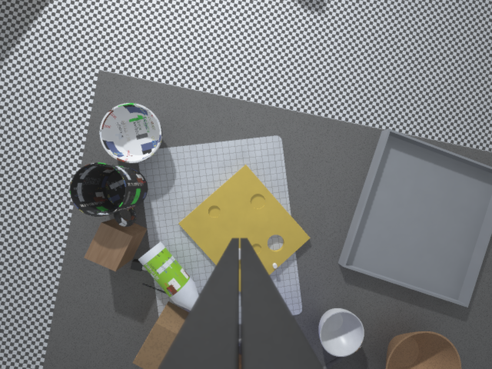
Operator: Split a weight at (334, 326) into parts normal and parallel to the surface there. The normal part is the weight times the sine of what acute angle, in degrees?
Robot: 89 degrees
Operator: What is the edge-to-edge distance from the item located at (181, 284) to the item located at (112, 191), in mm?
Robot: 57mm
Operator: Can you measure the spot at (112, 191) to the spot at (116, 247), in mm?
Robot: 121mm
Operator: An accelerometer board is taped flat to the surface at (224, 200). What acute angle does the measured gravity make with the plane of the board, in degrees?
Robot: 90 degrees
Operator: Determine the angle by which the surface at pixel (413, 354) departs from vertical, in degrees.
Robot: 90 degrees
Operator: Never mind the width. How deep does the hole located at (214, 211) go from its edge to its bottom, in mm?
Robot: 4mm
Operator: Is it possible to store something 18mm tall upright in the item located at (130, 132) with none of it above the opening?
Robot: Yes
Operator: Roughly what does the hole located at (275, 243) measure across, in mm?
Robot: 37mm
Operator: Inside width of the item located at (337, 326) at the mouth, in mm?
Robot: 88mm
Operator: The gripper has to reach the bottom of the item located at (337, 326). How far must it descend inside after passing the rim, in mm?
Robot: 38mm
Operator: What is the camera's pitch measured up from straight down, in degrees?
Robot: 3 degrees
